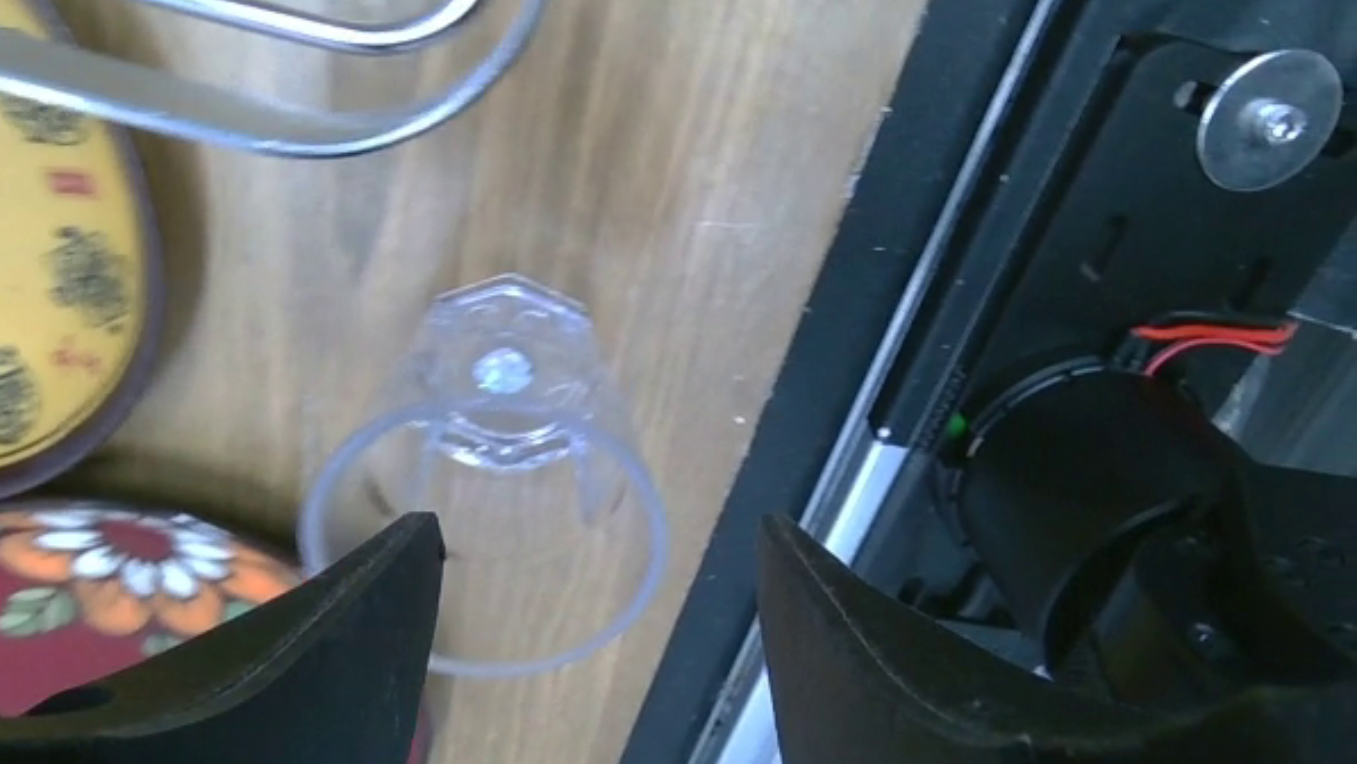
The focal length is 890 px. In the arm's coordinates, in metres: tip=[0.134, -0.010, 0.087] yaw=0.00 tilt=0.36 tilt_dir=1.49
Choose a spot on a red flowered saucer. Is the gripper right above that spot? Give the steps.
Red flowered saucer: at (30, 599)
Where the gripper would land: (600, 341)
Offset right in the picture ≈ -0.157 m
Offset up in the picture ≈ -0.069 m
Picture right, in the arm's axes = (cos(yaw), sin(yaw)) = (cos(0.00), sin(0.00)) = (1.000, 0.000)
Picture up, in the arm's axes = (-sin(yaw), cos(yaw)) = (0.000, 1.000)
Move = offset right × picture right + offset up × picture up = -0.157 × (1.000, 0.000) + (-0.069) × (0.000, 1.000) = (-0.157, -0.069) m
Target = tip + move = (0.134, -0.010) + (-0.157, -0.069) = (-0.023, -0.079) m
Length of the move = √((-0.157)² + (-0.069)²) = 0.171 m
Lined up (within 0.02 m)? 0.171 ≥ 0.02, so no
